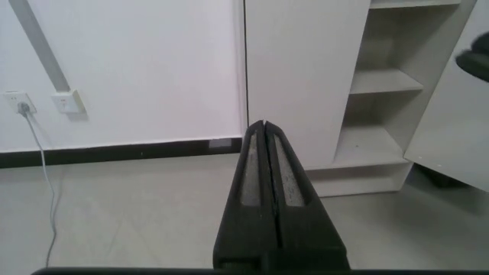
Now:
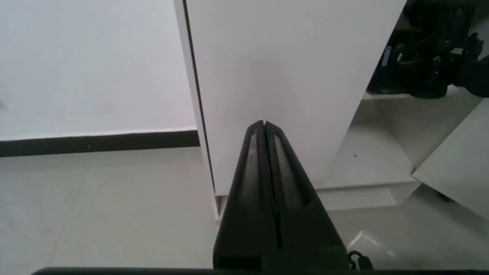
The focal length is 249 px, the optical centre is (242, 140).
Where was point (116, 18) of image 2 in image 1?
[183, 52]
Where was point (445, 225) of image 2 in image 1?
[437, 203]
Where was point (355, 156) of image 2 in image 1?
[356, 146]
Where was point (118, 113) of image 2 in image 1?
[172, 123]
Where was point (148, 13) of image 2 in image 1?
[205, 48]
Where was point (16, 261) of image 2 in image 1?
[93, 235]
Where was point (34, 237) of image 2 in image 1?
[104, 219]
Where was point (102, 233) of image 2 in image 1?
[159, 215]
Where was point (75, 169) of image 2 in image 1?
[133, 170]
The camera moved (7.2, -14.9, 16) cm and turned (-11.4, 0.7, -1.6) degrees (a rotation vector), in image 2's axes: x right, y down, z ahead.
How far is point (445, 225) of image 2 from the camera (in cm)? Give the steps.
Same point in image 1: (437, 203)
Lens distortion: too large to triangulate
Estimated depth ≈ 57.9 cm
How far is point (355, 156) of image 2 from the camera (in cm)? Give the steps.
Same point in image 1: (356, 146)
Lens distortion: small
Corrected for the turn = (356, 146) rotated by (11.4, -0.7, 1.6) degrees = (354, 99)
Disparity in y = 99 − 156 = -57 px
Pixels from centre = 99 − 140 = -41 px
Depth = (focal length × move down − pixels from centre × move ahead) / disparity = (249 × (-14.9) − (-41) × 16) / (-57) = (-3710.1 − (-656)) / (-57) = -3054.1 / (-57) = 53.6 cm
